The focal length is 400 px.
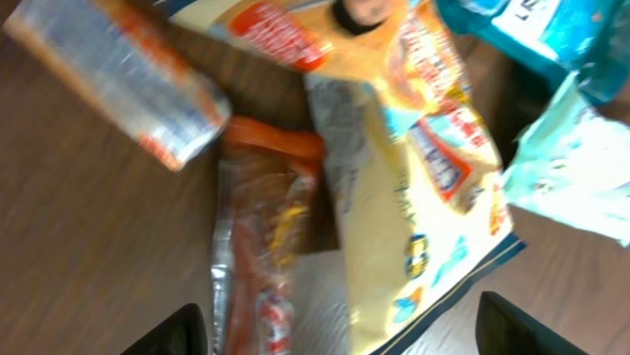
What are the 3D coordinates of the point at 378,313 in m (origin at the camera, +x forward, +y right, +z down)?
(0.170, 0.028, 0.059)

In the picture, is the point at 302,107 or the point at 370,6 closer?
the point at 370,6

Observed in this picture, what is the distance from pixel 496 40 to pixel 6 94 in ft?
0.757

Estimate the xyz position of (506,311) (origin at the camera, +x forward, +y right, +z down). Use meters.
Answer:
(0.080, 0.039, 0.028)

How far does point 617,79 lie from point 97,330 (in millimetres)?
305

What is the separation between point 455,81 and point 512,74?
76mm

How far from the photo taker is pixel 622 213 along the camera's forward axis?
240 mm

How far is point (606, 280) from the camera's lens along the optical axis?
0.281m

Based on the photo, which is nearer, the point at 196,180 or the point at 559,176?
the point at 196,180

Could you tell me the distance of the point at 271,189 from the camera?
20.3 cm

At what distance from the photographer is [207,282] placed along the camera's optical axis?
0.207 meters

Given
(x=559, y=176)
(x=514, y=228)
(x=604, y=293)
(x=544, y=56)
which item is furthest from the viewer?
(x=604, y=293)

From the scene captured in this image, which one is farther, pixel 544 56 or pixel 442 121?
pixel 544 56

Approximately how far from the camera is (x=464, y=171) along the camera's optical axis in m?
0.181

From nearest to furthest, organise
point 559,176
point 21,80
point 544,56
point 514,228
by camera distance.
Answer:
1. point 21,80
2. point 544,56
3. point 559,176
4. point 514,228

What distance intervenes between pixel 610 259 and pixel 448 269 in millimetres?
188

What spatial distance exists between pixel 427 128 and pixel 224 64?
0.103 m

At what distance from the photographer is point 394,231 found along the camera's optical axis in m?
0.168

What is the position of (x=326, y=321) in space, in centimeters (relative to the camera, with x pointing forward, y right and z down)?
(22.8, 0.7, 8.3)

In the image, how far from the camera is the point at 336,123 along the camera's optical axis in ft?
0.625

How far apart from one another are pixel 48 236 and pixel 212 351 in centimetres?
9.8

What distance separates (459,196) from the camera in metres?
0.177

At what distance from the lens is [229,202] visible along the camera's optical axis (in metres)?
0.205
